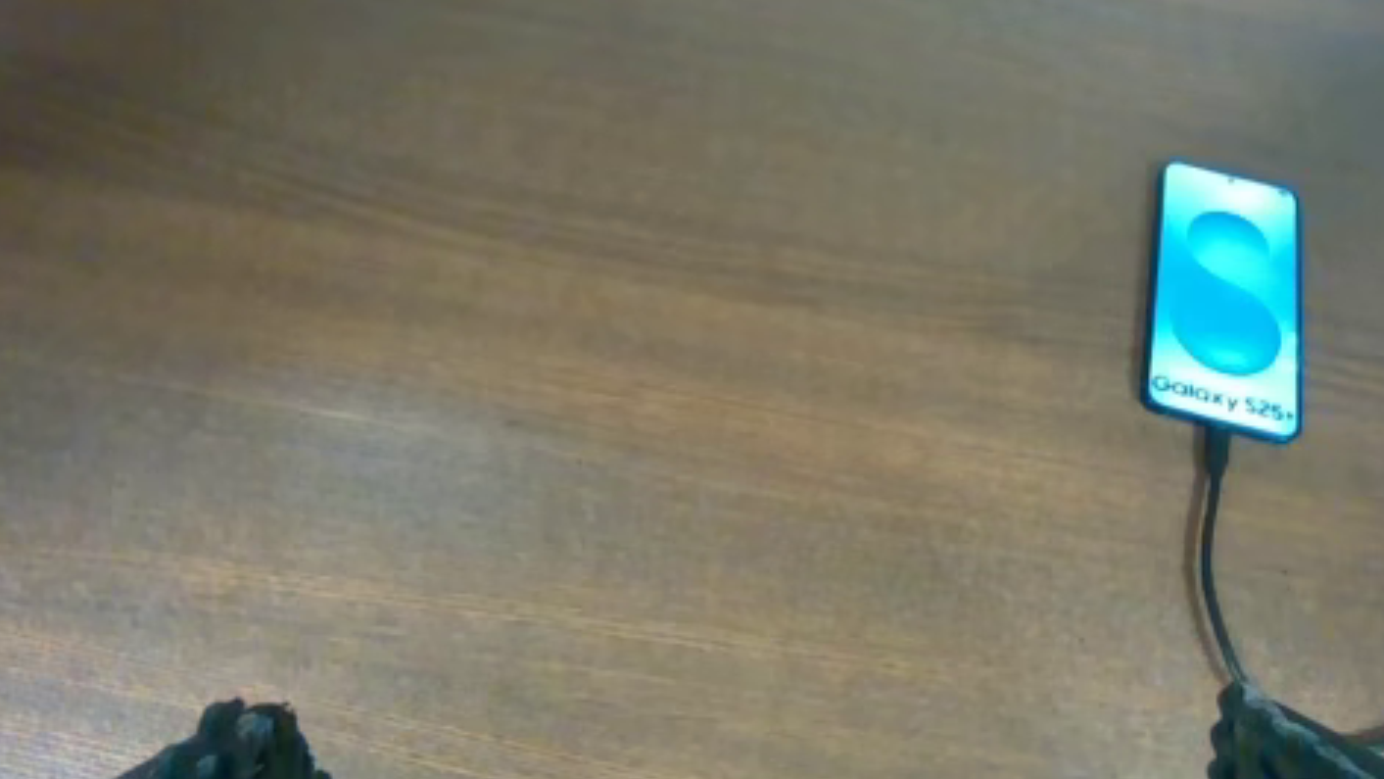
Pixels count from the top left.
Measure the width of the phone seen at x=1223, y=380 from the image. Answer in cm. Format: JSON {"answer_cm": 7.7}
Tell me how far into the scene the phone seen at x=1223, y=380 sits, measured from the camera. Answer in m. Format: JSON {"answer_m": 0.457}
